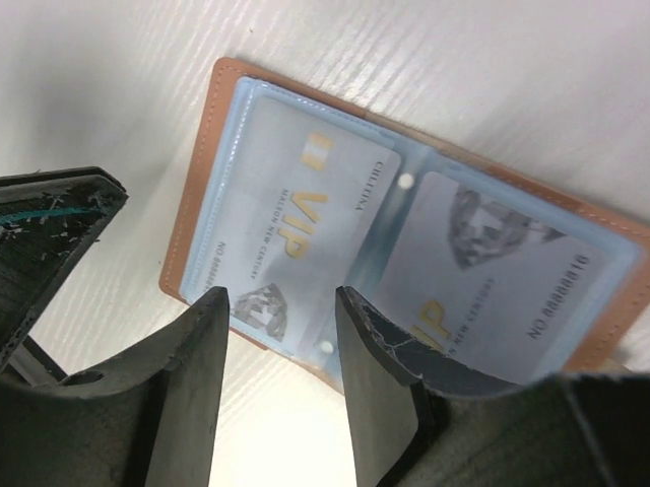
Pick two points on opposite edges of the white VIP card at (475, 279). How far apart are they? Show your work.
Real size ≈ 5.2 cm
Opposite edges: (397, 242), (566, 322)
Size in the image = sqrt((566 - 397)^2 + (322 - 242)^2) = 187 px
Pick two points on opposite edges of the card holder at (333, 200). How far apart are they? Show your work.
Real size ≈ 16.2 cm
Opposite edges: (186, 181), (610, 352)
Size in the image = sqrt((610 - 186)^2 + (352 - 181)^2) = 457 px
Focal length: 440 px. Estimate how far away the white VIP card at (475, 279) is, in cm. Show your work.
Distance from the camera = focal length * real size / size in the image = 440 * 5.2 / 187 = 12.2 cm
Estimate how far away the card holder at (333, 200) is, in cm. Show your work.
Distance from the camera = focal length * real size / size in the image = 440 * 16.2 / 457 = 15.6 cm
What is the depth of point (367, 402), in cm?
9.0
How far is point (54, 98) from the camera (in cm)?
19.9
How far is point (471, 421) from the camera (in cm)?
4.5
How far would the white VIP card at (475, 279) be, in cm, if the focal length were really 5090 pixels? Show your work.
Distance from the camera = focal length * real size / size in the image = 5090 * 5.2 / 187 = 141.5 cm
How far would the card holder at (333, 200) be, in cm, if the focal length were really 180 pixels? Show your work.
Distance from the camera = focal length * real size / size in the image = 180 * 16.2 / 457 = 6.4 cm
